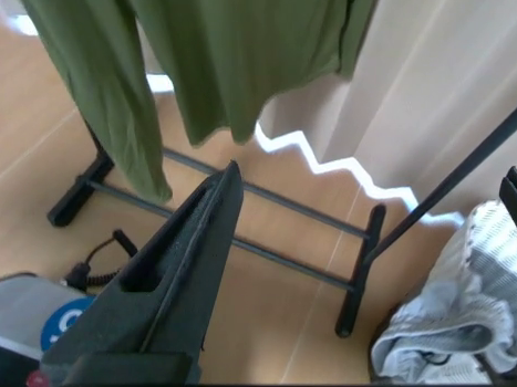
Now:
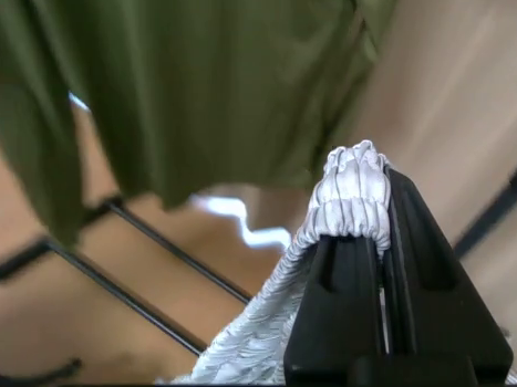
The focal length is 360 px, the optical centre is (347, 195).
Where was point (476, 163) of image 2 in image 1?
[489, 47]
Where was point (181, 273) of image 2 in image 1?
hidden
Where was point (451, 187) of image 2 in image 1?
[464, 72]
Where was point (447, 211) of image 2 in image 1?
[460, 95]
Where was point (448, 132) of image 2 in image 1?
[464, 20]
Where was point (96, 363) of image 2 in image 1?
hidden
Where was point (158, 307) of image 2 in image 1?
hidden
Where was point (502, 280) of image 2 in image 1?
[506, 147]
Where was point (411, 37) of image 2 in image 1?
out of view
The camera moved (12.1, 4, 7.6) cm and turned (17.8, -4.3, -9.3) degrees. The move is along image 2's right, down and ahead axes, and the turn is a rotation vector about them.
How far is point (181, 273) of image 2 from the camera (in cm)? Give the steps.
Same point in image 1: hidden, so can't triangulate
Estimated depth ~ 84.1 cm
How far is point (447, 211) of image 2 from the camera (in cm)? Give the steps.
Same point in image 1: (460, 95)
Lens distortion: small
With the camera's turn undone = (460, 95) rotated by (-17.8, 4.3, 9.3) degrees = (493, 229)
Disparity in x = 493 - 447 = 46 px
Pixels from centre = 493 - 347 = 146 px
Depth = (focal length * move right - pixels from centre * move ahead) / disparity = (360 * 12.1 - 146 * 7.6) / 46 = (4356 - 1109.6) / 46 = 3246.4 / 46 = 70.6 cm
